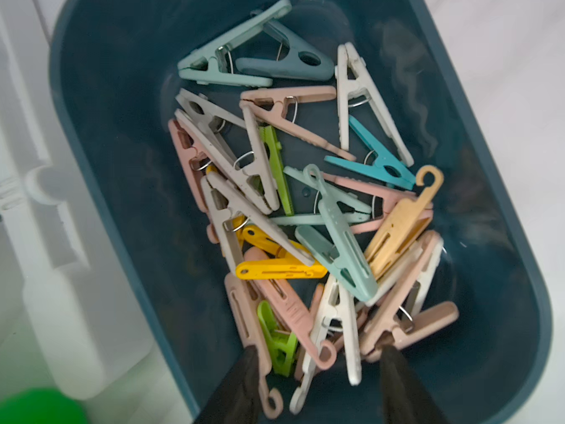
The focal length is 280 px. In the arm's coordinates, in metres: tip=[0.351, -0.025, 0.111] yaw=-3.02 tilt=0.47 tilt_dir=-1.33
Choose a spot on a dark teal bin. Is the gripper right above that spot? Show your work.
Dark teal bin: pixel (142, 11)
Spot straight below the gripper: (328, 297)
Gap right in the picture: about -0.093 m
Gap up in the picture: about 0.138 m
Picture right, in the arm's axes = (cos(yaw), sin(yaw)) = (cos(-3.02), sin(-3.02)) = (-0.993, -0.121)
Picture up, in the arm's axes = (-sin(yaw), cos(yaw)) = (0.121, -0.993)
Move = gap right * picture right + gap up * picture up = -0.093 * (-0.993, -0.121) + 0.138 * (0.121, -0.993) = (0.109, -0.126) m
Target = tip + move = (0.351, -0.025) + (0.109, -0.126) = (0.460, -0.151) m
Distance to move = sqrt(0.109^2 + (-0.126)^2) = 0.167 m
Lined up (within 0.02 m)? 0.167 >= 0.02, so no
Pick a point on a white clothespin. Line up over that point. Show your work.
White clothespin: pixel (352, 89)
Spot straight below the gripper: (328, 297)
Gap right in the picture: about 0.013 m
Gap up in the picture: about 0.112 m
Picture right, in the arm's axes = (cos(yaw), sin(yaw)) = (cos(-3.02), sin(-3.02)) = (-0.993, -0.121)
Picture up, in the arm's axes = (-sin(yaw), cos(yaw)) = (0.121, -0.993)
Move = gap right * picture right + gap up * picture up = 0.013 * (-0.993, -0.121) + 0.112 * (0.121, -0.993) = (0.001, -0.113) m
Target = tip + move = (0.351, -0.025) + (0.001, -0.113) = (0.352, -0.138) m
Distance to move = sqrt(0.001^2 + (-0.113)^2) = 0.113 m
Lined up to begin with (within 0.02 m)? 0.113 >= 0.02, so no
